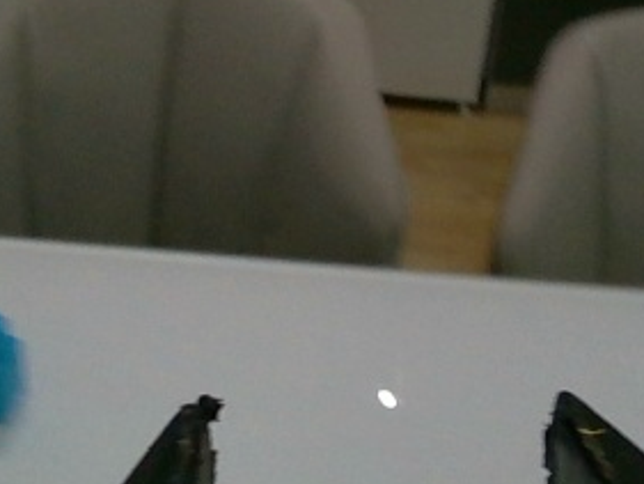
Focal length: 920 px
How far away does the spot at pixel (30, 3) sit from the point where this was shot? Give it in inches. Number only. 32.0
Depth estimate for the spot at pixel (619, 141), please. Give it in inches. Number only. 32.5
Distance of the spot at pixel (393, 262) from the lens? Give it in inches. Number only. 33.3
Find the distance between the spot at pixel (28, 147) and the camera. Give it in inches. Number only. 32.6
What depth does the camera see the spot at pixel (312, 186) at? Give it in inches. Number only. 32.5
Tell me the distance from the viewpoint to the spot at pixel (340, 120). Give it in inches. Number only. 32.5
